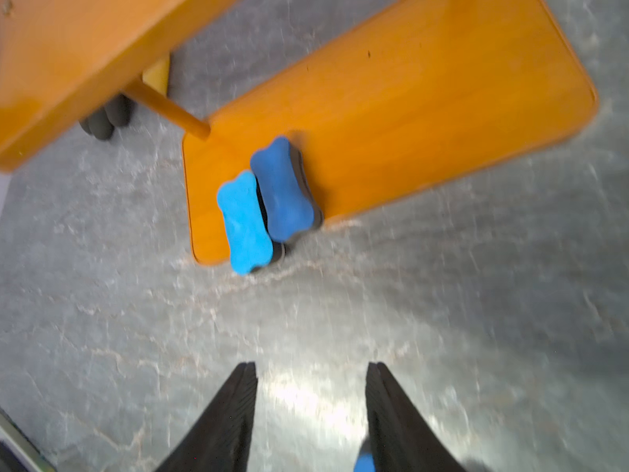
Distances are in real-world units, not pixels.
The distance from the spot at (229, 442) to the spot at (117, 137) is 37.9 cm.
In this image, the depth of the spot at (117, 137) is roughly 32.6 cm.
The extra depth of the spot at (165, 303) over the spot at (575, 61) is 10.2 cm.
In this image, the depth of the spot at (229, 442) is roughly 7.3 cm.
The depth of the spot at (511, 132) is 16.2 cm.
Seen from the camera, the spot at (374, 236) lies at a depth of 19.0 cm.
